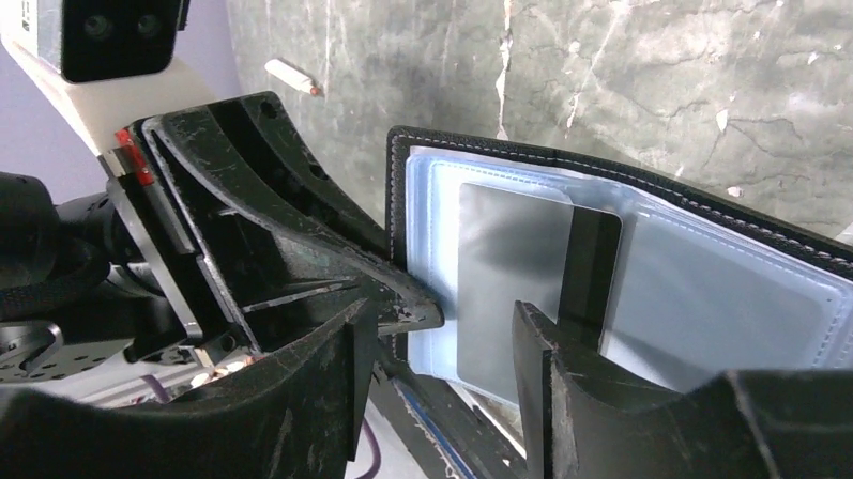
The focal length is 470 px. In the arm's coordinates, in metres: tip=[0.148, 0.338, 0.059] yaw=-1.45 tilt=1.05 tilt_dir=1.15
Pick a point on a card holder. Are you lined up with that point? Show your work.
Card holder: pixel (739, 294)
Going straight down, the gripper lands at: (503, 293)
Gap right in the picture ≈ 0.066 m
Gap up in the picture ≈ 0.023 m
Picture right, in the arm's axes = (cos(yaw), sin(yaw)) = (cos(-1.45), sin(-1.45)) = (0.121, -0.993)
Picture up, in the arm's axes = (-sin(yaw), cos(yaw)) = (0.993, 0.121)
Move = gap right · picture right + gap up · picture up = 0.066 · (0.121, -0.993) + 0.023 · (0.993, 0.121) = (0.031, -0.063) m
Goal = tip + move = (0.148, 0.338) + (0.031, -0.063) = (0.179, 0.275) m
Length of the move = √(0.031² + (-0.063)²) = 0.070 m
Lined up (within 0.02 m)? 0.070 ≥ 0.02, so no
